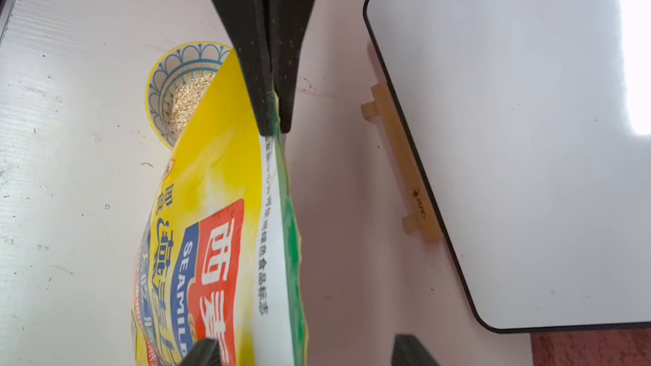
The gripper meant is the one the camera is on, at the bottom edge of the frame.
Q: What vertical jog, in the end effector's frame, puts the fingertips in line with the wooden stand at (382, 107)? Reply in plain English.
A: The TCP, moving up or down in the gripper's frame to center on the wooden stand at (382, 107), needs to go 3.7 cm down.
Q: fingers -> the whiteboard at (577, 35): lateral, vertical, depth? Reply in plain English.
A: For the jaws to reach the whiteboard at (577, 35), they need to travel 25.6 cm right, 5.1 cm up and 27.2 cm forward.
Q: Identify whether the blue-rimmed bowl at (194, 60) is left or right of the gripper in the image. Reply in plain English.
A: The lateral correction needed for the blue-rimmed bowl is to the left.
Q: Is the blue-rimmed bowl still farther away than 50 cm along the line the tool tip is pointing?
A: no
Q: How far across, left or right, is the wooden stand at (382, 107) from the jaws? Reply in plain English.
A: For the fingers to line up with the wooden stand, the hand should shift 9.6 cm right.
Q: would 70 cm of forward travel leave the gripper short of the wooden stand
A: no
